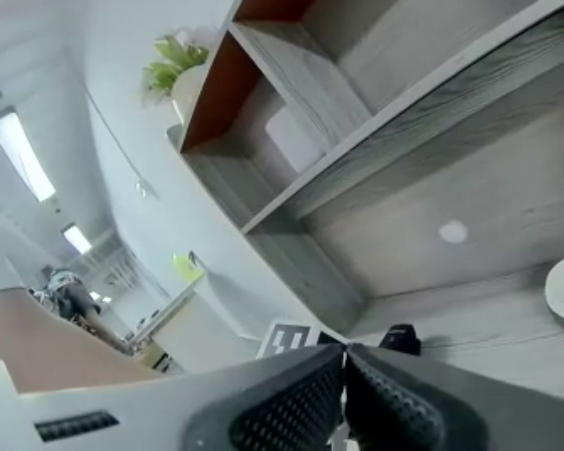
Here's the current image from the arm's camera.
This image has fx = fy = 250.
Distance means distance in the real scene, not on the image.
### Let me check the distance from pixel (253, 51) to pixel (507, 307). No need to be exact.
0.50 meters

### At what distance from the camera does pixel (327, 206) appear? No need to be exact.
0.52 meters

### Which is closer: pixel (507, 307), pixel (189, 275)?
pixel (507, 307)

